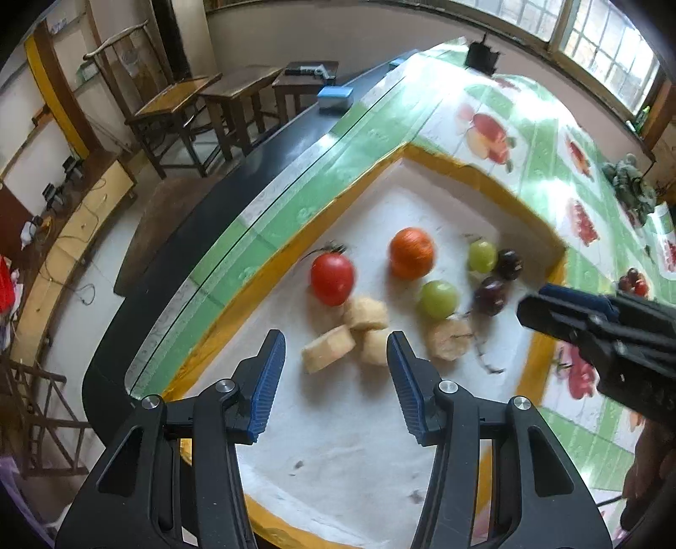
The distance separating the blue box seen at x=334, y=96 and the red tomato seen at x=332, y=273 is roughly 25cm.
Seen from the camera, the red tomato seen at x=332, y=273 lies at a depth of 16cm.
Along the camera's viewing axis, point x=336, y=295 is 16cm out.
